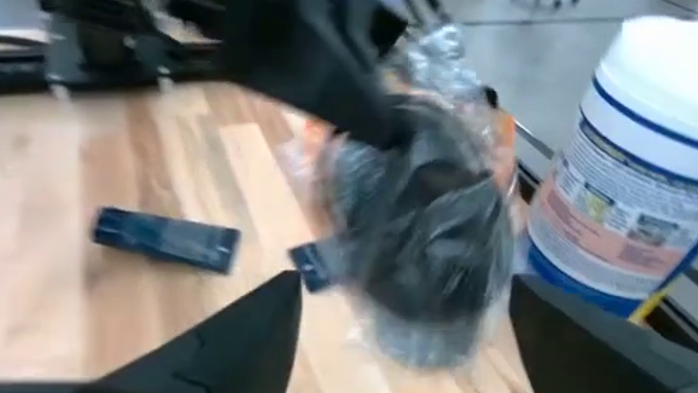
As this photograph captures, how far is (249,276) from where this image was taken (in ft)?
1.174

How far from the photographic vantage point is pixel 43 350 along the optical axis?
293 mm

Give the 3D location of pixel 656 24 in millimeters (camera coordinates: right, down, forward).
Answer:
(179, -100, 266)

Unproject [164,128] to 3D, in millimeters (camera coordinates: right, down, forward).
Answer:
(-195, -71, 499)

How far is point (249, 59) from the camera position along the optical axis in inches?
7.46

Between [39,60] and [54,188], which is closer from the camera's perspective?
[54,188]

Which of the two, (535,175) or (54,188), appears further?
(535,175)

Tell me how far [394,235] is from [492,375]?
0.613 feet

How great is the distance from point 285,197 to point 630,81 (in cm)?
29.1

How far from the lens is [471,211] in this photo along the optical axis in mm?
177

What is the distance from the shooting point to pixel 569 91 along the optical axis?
2935 mm

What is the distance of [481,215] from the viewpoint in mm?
177

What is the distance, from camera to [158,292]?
1.105 feet

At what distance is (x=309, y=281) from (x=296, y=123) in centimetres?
23.8

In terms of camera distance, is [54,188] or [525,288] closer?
[525,288]

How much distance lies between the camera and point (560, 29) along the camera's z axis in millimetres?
3898

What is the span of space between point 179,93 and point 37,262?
10.81 inches
